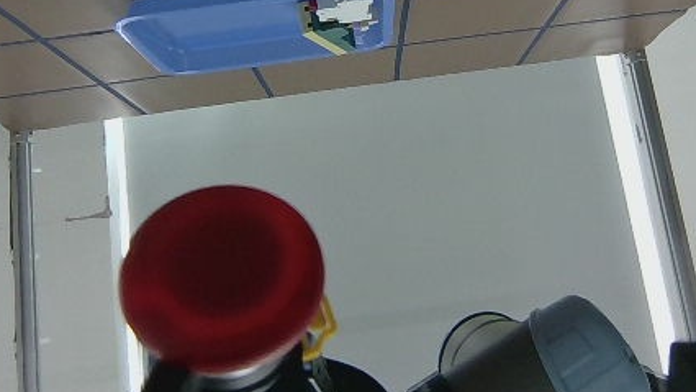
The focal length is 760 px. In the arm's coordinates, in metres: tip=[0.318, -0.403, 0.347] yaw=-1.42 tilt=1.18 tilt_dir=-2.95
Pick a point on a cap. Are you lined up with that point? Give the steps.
Cap: at (221, 276)
Going straight down, the gripper lands: above the image
Gap right in the image ≈ -0.040 m
Gap up in the image ≈ 0.014 m (measured parallel to the ground, though from here the point appears below the landing spot)
Image right, in the arm's axes = (cos(yaw), sin(yaw)) = (cos(-1.42), sin(-1.42)) = (0.150, -0.989)
Image up, in the arm's axes = (-sin(yaw), cos(yaw)) = (0.989, 0.150)
Move = gap right · image right + gap up · image up = -0.040 · (0.150, -0.989) + 0.014 · (0.989, 0.150) = (0.008, 0.042) m
Target = tip + move = (0.318, -0.403) + (0.008, 0.042) = (0.326, -0.361) m
Length of the move = √(0.008² + 0.042²) = 0.043 m
Lined up (within 0.02 m)? 0.043 ≥ 0.02, so no
